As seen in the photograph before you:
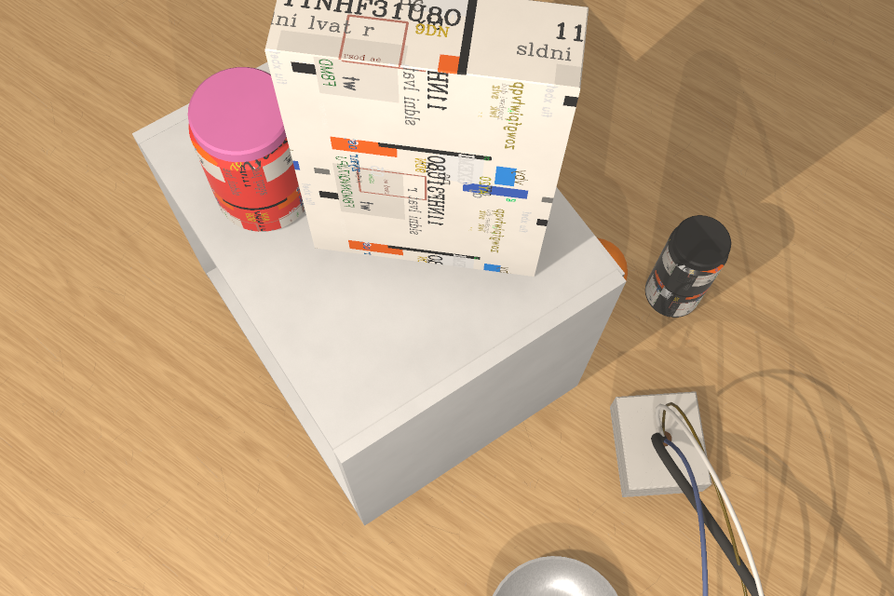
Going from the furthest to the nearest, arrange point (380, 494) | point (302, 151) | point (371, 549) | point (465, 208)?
1. point (371, 549)
2. point (380, 494)
3. point (465, 208)
4. point (302, 151)

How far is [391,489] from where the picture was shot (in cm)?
101.0

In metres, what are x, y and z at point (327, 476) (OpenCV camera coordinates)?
(-0.131, 0.195, 1.108)

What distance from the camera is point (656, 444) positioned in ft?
3.362

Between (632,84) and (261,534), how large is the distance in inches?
28.28

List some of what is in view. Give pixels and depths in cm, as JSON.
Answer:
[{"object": "jar", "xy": [687, 265], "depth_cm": 105.5}]

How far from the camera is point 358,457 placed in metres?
0.821

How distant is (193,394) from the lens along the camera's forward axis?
1.139 m

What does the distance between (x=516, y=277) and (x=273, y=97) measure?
252 millimetres

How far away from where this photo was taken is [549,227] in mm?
883

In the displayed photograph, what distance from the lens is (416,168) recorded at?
715 mm

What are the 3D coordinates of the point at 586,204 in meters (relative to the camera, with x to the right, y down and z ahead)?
(0.170, -0.114, 1.236)

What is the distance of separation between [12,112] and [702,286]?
868mm

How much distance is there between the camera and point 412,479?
3.377 ft

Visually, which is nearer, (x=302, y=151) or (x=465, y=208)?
(x=302, y=151)

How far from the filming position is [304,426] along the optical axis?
111.5 centimetres

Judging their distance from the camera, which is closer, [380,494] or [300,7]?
[300,7]

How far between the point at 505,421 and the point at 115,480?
0.429 m
